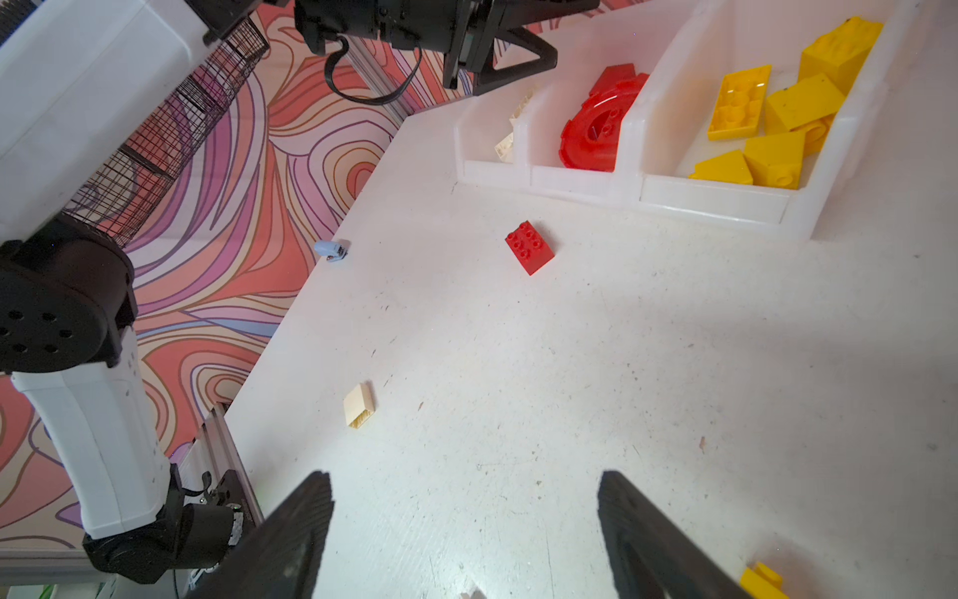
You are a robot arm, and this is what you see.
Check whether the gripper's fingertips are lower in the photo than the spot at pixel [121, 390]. Yes.
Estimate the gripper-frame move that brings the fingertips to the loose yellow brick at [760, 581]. Shift 140mm to the right, 94mm down and 25mm forward.
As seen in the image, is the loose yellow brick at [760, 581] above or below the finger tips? The loose yellow brick at [760, 581] appears below the finger tips in the image.
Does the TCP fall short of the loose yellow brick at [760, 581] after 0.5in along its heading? yes
